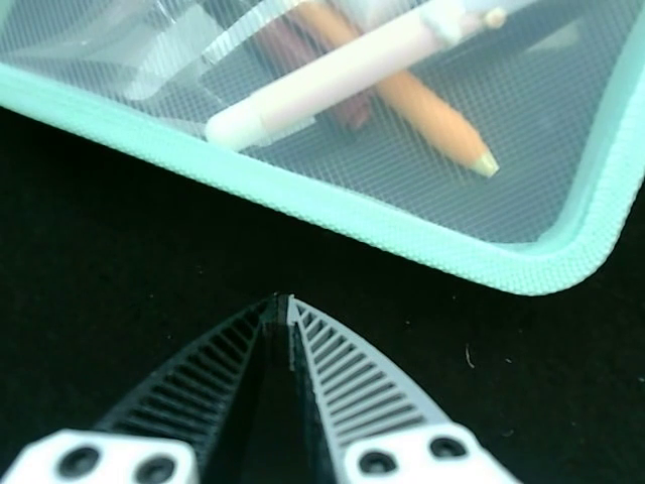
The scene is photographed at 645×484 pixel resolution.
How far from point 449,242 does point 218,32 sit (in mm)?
110

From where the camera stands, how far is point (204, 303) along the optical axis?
15.5cm

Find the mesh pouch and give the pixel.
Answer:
(334,217)

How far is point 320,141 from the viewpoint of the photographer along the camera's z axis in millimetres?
151

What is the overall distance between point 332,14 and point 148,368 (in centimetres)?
13.5

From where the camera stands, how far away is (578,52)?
141 mm

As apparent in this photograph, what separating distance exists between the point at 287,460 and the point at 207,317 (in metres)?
0.052

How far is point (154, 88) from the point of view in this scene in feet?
0.535

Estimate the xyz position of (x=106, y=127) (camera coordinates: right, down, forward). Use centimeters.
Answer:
(-6.6, -3.5, 14.0)

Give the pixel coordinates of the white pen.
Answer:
[334,87]

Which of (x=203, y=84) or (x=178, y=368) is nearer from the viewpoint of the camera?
(x=178, y=368)

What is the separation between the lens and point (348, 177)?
148 mm

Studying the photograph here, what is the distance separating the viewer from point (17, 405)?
16.0 centimetres

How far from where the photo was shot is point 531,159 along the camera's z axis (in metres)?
0.139

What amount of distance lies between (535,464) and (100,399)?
140 mm

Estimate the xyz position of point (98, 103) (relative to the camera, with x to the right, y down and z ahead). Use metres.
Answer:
(-0.070, -0.043, 0.142)

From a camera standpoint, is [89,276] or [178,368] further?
[89,276]

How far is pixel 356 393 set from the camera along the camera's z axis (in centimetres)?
9.4
